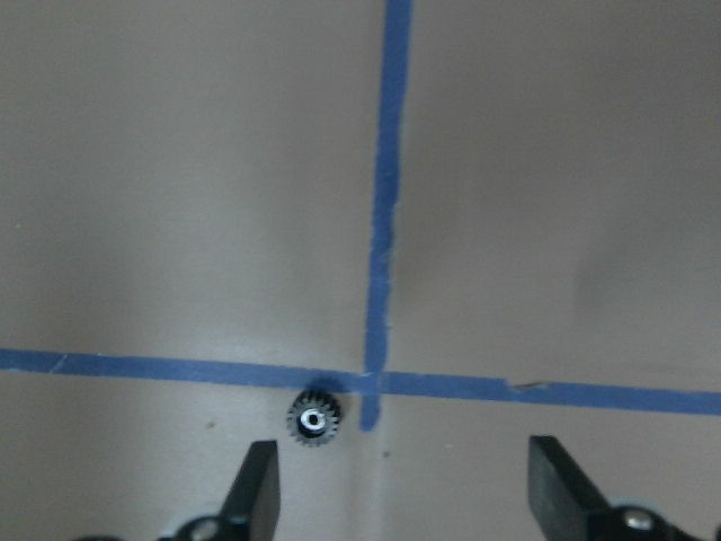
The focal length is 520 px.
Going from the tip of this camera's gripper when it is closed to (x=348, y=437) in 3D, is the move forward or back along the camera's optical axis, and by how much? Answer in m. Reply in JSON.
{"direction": "forward", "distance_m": 0.066}

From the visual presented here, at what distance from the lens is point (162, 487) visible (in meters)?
0.238

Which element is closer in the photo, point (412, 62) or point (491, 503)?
point (412, 62)

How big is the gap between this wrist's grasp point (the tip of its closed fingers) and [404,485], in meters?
0.077

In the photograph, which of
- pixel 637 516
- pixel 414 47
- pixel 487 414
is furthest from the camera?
pixel 487 414

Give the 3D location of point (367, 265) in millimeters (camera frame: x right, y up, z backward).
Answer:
(2, 2, -211)

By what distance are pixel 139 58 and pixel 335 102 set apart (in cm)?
7.9

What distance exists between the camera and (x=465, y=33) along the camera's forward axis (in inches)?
7.56

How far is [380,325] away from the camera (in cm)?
21.6

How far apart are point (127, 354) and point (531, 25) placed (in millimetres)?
209

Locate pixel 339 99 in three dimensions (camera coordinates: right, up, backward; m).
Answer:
(-0.009, 0.065, -0.200)

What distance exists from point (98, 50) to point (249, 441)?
172 millimetres

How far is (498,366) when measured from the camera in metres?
0.215

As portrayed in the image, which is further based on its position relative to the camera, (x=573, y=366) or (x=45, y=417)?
(x=45, y=417)

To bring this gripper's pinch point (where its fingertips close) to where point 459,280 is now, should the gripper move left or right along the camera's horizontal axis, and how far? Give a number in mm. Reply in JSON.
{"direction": "right", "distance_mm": 27}

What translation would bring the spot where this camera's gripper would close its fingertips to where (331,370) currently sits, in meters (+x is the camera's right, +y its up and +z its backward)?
(-0.025, 0.016, -0.061)

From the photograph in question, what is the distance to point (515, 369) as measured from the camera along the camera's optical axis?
0.214 metres

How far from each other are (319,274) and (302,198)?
1.23 inches

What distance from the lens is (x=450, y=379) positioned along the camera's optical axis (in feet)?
0.713

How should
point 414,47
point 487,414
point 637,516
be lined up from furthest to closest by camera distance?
point 487,414, point 414,47, point 637,516

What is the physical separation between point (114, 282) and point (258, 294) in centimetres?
6.2

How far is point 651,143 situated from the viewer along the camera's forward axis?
0.637 feet

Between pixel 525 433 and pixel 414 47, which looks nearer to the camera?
pixel 414 47

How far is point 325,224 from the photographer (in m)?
0.210

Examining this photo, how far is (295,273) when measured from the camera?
0.215m

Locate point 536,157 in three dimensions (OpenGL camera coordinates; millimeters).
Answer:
(66, 43, -198)

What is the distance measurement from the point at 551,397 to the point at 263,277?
12.8 centimetres
